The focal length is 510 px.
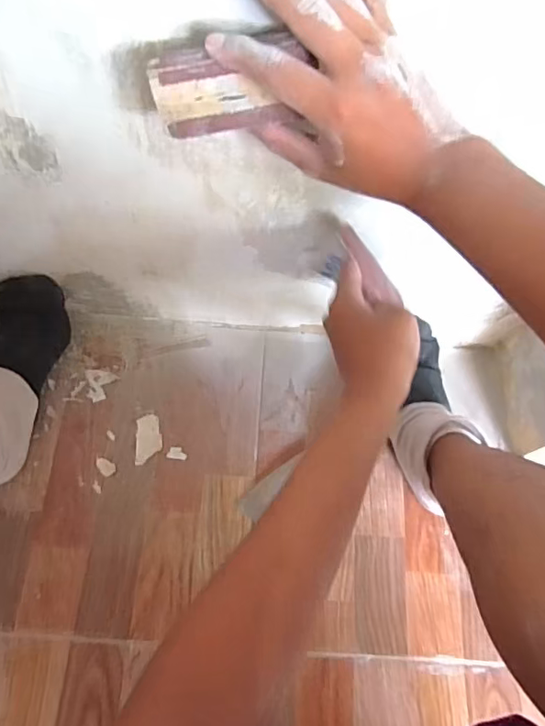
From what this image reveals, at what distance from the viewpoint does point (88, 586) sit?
541 millimetres

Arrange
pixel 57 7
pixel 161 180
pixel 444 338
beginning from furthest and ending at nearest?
pixel 444 338, pixel 161 180, pixel 57 7

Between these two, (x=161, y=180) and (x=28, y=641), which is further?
(x=28, y=641)

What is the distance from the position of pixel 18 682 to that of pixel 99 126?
0.518 m

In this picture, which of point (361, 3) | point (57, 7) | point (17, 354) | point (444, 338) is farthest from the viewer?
point (444, 338)

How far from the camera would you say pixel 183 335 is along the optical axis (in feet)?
2.150

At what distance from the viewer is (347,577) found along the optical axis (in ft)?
1.824

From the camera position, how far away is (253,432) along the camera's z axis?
24.12 inches

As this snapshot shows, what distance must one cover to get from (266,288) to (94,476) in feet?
0.946

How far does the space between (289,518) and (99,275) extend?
14.79 inches

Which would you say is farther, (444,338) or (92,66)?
(444,338)

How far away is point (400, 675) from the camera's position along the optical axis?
20.88 inches

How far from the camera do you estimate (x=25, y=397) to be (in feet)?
1.800

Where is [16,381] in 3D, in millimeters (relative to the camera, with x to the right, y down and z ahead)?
(-267, 20, 536)

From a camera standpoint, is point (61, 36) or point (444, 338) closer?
point (61, 36)

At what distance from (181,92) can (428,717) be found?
600mm

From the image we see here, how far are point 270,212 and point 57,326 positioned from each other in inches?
11.34

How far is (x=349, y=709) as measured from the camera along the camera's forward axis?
0.512 metres

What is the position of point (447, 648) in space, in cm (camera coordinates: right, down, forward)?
(18.4, 30.1, 54.0)

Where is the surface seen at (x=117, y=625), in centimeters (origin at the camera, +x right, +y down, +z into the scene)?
(-16.0, 27.3, 53.2)

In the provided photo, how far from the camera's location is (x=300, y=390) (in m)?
0.635

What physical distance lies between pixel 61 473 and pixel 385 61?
518mm

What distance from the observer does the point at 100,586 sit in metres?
0.543
